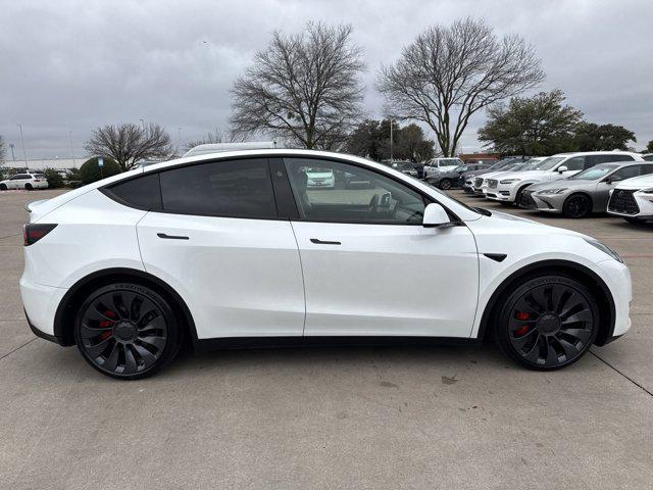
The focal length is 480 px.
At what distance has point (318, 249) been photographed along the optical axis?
10.2ft

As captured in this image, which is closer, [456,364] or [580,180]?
[456,364]

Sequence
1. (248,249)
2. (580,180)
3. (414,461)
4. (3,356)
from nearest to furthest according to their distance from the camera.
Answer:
(414,461) < (248,249) < (3,356) < (580,180)

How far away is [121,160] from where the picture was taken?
59125 millimetres

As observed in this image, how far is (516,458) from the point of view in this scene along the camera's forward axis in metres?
2.43

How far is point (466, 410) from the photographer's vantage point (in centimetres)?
288

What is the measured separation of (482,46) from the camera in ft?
116

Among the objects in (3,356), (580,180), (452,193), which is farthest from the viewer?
(452,193)

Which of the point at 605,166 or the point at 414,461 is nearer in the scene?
the point at 414,461

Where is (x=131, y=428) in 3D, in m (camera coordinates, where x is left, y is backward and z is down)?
(1.13, -2.76, 1.06)

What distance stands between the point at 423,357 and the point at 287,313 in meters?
1.17

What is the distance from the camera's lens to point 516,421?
276 centimetres

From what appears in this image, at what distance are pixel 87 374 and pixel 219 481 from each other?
5.62ft

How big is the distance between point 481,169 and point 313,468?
946 inches

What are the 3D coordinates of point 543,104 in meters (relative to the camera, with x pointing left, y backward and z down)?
(-20.64, -45.41, -13.36)

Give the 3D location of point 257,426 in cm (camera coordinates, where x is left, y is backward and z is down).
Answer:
(40, -276, 105)

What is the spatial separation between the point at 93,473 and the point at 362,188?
7.50 ft

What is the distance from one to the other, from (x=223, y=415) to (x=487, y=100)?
39.0m

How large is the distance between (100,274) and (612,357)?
3755 mm

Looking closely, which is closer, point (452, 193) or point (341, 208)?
point (341, 208)

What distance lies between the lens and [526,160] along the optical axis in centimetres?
2055

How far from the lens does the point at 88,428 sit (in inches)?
109

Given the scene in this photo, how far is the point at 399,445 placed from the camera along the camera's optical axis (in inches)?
101
